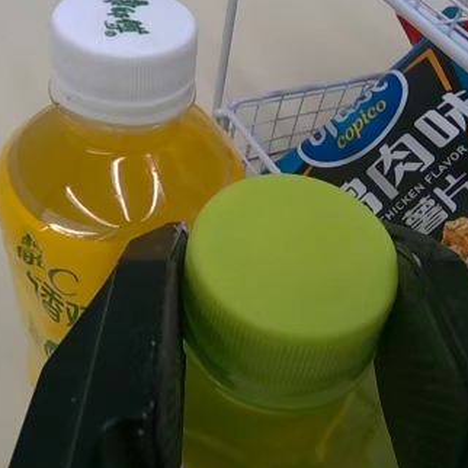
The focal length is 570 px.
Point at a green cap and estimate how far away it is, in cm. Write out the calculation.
Location: (291, 263)
Opposite edges: (290, 176), (290, 407)
Apparent size = 407 - 176 = 231 px
True size: about 3.5 cm
Distance = focal length * true size / apparent size = 570 * 3.5 / 231 = 8.6 cm
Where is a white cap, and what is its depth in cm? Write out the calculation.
Location: (124, 38)
Opposite edges: (55, 54), (196, 57)
Apparent size = sqrt((196 - 55)^2 + (57 - 54)^2) = 141 px
True size: about 2.7 cm
Distance = focal length * true size / apparent size = 570 * 2.7 / 141 = 10.9 cm
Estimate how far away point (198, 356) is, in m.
0.083
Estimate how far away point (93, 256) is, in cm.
12.0
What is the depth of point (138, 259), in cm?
8.1
